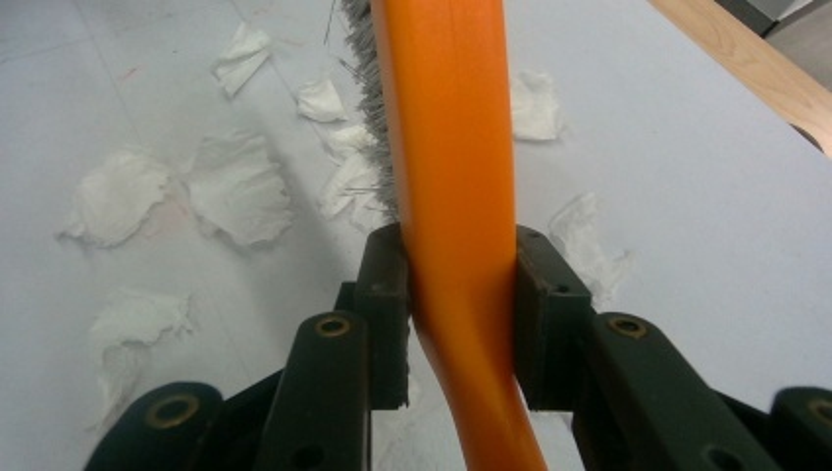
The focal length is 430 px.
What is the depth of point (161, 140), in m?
0.247
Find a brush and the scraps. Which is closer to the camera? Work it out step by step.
Brush: at (446, 118), depth: about 7.9 cm
Scraps: at (236, 187), depth: about 23.0 cm
Depths: 7.9 < 23.0
Closer: brush
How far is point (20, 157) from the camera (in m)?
0.232
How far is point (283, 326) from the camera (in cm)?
20.7
